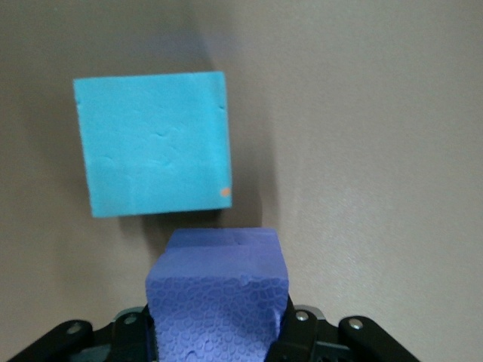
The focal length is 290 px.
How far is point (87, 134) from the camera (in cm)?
12.1
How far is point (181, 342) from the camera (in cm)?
11.9
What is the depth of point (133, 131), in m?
0.122
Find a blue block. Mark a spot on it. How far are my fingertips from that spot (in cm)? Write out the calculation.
Where the fingertips would meet: at (224, 288), depth: about 16.4 cm
Blue block: at (155, 130), depth: about 12.2 cm
Ahead = object depth - fingertip depth = 12.2 - 16.4 = -4.2 cm
Right of the fingertips: about -2.6 cm
Down from the fingertips: about -8.2 cm
Distance = sqrt(ahead^2 + right^2 + down^2) = sqrt((-4.2)^2 + (-2.6)^2 + (-8.2)^2) = 9.6 cm
